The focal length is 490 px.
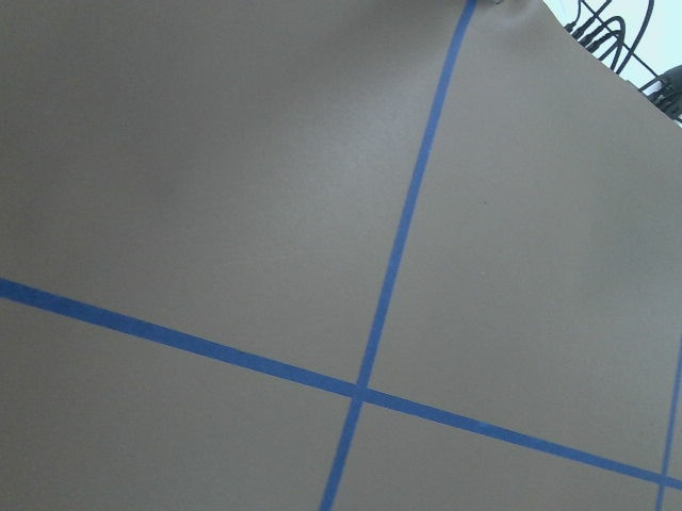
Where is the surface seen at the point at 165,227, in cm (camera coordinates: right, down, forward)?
(-11.0, -1.9, 31.1)

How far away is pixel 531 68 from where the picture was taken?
0.473 metres

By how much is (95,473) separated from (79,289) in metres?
0.106

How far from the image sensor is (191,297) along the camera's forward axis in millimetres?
314

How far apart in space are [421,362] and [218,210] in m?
0.195

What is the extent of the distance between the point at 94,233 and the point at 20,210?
0.039 metres

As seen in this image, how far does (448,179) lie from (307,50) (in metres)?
0.153

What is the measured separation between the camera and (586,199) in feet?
1.628

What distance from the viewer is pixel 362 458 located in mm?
361

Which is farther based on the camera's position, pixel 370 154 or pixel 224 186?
pixel 370 154

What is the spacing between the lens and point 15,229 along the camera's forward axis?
27.4 cm

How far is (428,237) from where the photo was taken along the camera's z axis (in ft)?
1.324

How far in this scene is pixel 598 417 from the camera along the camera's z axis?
1.579ft

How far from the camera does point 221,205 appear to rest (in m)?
0.327

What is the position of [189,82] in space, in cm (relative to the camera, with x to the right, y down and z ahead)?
(-9.9, -11.5, 32.4)

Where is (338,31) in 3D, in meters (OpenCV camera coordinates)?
(-0.002, -0.174, 0.379)

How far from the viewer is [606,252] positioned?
504 millimetres

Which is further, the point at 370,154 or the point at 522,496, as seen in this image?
the point at 522,496

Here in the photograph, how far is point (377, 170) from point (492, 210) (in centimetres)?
12.0

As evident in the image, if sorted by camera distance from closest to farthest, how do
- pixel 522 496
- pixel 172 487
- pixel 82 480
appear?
pixel 82 480 < pixel 172 487 < pixel 522 496

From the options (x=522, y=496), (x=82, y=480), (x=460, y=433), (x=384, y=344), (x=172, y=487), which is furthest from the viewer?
(x=522, y=496)

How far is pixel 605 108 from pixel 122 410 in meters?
0.530

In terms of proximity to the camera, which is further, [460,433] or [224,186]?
[460,433]
